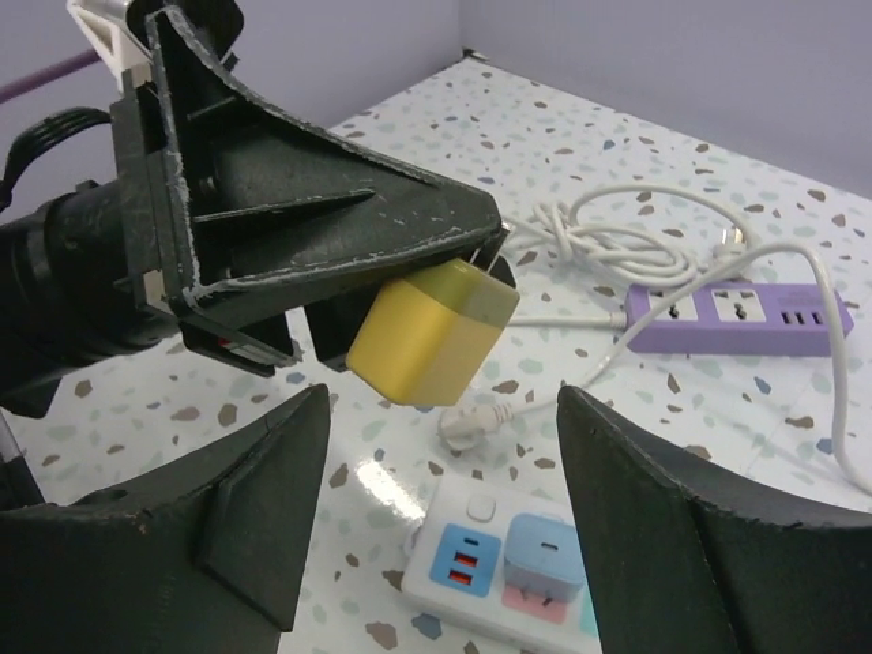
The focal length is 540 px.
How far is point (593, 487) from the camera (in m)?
0.112
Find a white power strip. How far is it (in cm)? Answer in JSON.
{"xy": [481, 600], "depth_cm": 28.6}
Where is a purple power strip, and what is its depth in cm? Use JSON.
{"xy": [743, 307], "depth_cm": 40.5}
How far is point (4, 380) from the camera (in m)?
0.186
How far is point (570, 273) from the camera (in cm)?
48.5
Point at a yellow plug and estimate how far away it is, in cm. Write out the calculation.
Location: (433, 334)
Endpoints: (389, 400), (469, 263)
Apparent span = √((469 − 389)² + (400 − 263)²) = 159 px
Actual span ≈ 4.4 cm
Depth = focal length × actual span ÷ apparent span = 540 × 4.4 ÷ 159 = 14.9 cm
